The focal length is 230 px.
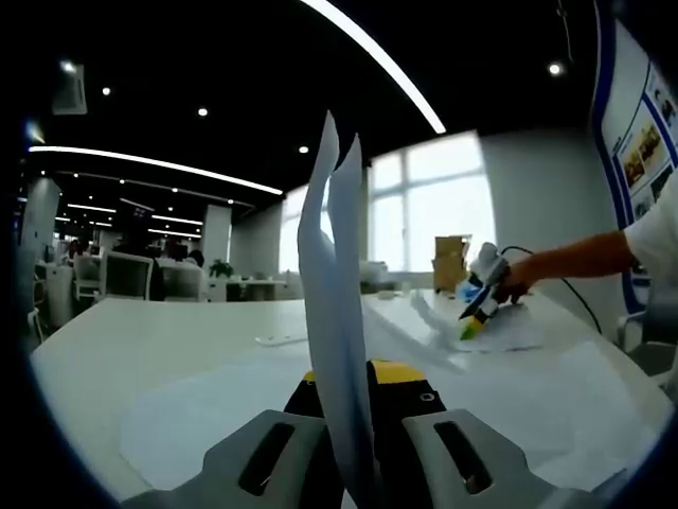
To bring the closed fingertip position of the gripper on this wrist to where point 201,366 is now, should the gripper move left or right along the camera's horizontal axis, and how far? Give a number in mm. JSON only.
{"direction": "left", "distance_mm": 209}

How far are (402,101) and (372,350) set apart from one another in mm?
2959

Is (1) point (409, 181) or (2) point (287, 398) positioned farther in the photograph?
(1) point (409, 181)

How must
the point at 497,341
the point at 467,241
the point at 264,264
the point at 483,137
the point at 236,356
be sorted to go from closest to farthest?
the point at 236,356, the point at 497,341, the point at 467,241, the point at 483,137, the point at 264,264

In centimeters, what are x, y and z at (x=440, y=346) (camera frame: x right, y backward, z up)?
(14.9, -37.0, -16.7)

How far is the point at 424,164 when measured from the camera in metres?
2.772

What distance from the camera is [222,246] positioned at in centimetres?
499.4

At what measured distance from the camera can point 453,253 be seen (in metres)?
1.620

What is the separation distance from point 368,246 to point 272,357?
2947 mm

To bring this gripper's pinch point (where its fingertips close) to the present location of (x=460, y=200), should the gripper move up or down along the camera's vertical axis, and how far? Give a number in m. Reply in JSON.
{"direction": "up", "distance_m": 0.706}

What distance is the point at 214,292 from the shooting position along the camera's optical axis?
8.034 feet

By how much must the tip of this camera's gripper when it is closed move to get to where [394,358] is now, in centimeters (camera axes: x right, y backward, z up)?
(5.7, -19.1, -10.8)

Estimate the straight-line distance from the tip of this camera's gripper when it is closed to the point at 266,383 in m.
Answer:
0.170

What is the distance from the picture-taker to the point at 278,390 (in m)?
0.200

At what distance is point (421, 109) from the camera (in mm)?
1882

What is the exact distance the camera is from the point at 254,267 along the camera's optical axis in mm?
5411

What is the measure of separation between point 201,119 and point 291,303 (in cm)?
329.2

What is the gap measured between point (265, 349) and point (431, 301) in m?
0.927

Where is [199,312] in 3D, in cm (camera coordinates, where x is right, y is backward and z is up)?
(-48.9, -53.9, -17.3)

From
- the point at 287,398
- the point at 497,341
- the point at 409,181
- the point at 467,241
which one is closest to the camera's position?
the point at 287,398

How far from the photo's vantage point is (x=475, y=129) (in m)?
2.307

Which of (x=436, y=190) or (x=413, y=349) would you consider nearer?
(x=413, y=349)

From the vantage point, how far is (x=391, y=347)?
38.0 cm

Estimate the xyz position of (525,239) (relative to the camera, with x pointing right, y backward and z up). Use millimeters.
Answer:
(1780, -1895, 178)

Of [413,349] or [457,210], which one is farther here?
[457,210]

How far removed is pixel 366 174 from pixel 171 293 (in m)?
3.138

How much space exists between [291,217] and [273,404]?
4654 millimetres
